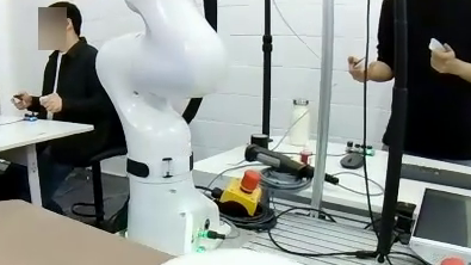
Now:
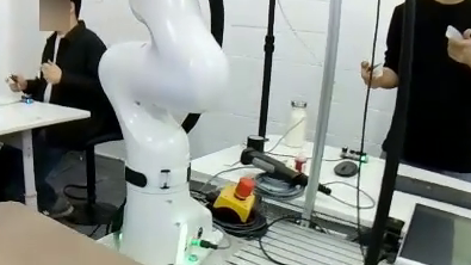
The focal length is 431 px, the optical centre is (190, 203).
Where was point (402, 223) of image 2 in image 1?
[413, 206]
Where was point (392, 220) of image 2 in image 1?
[403, 203]
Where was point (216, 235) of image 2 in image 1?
[224, 228]
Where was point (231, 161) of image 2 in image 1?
[236, 161]
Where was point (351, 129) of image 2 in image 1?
[352, 131]
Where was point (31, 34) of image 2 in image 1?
[32, 61]
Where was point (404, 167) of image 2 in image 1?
[408, 157]
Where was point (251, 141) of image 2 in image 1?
[254, 139]
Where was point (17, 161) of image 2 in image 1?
[23, 179]
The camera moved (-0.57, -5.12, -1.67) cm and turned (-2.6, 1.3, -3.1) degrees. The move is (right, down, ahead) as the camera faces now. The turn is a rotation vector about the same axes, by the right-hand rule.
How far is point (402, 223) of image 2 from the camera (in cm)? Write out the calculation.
In image 1: (413, 206)
Lens distortion: too large to triangulate
Depth ≈ 87.3 cm
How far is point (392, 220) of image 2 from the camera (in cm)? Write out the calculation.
In image 1: (403, 203)
Lens distortion: too large to triangulate
Depth ≈ 89.5 cm
